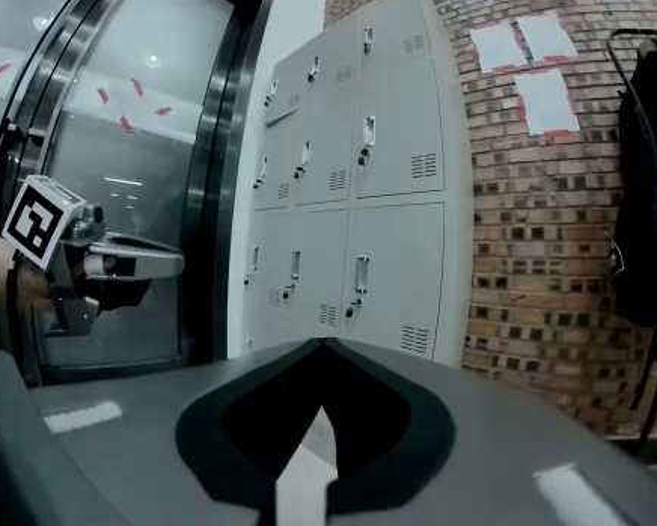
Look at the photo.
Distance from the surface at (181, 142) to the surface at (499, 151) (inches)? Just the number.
58.9
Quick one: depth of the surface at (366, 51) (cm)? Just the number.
62.5
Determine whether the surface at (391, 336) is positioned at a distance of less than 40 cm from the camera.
No
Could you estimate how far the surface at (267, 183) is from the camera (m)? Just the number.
1.000
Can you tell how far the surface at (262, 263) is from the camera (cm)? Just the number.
101.2
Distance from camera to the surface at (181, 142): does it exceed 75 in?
No
